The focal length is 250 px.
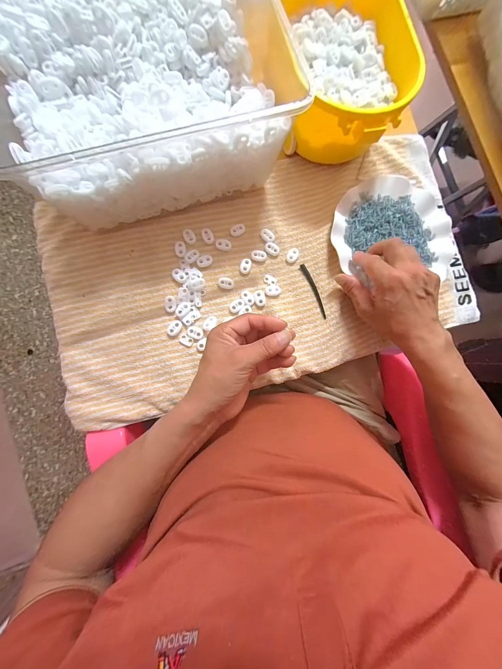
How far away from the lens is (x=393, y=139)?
0.409 metres

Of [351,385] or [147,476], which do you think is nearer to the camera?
[147,476]

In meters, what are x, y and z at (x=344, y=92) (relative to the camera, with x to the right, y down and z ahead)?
(0.124, -0.321, 0.331)

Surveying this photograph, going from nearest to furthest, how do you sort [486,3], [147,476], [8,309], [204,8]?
[147,476] → [204,8] → [486,3] → [8,309]

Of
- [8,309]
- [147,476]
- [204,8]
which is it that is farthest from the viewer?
[8,309]

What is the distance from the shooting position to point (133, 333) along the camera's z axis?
33.4cm

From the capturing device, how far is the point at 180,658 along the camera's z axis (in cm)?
15.0

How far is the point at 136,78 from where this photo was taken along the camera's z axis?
0.959 feet

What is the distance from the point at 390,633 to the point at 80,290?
43.4cm

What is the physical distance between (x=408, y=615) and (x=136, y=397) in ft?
1.029

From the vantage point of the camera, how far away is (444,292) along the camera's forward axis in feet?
1.294

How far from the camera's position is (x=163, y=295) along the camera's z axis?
1.128ft

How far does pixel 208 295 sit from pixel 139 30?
31.2 cm

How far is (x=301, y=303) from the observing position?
362 millimetres

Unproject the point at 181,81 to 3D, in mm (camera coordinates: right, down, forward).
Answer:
(-85, -308, 303)

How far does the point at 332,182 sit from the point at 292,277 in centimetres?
16.5

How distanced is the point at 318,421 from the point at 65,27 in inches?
20.40

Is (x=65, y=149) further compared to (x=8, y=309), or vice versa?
(x=8, y=309)

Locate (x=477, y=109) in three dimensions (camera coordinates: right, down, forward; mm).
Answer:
(400, -398, 441)

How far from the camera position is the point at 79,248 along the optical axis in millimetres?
339

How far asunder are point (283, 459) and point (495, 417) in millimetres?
264

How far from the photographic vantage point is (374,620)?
0.158 metres

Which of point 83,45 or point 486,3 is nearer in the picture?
point 83,45
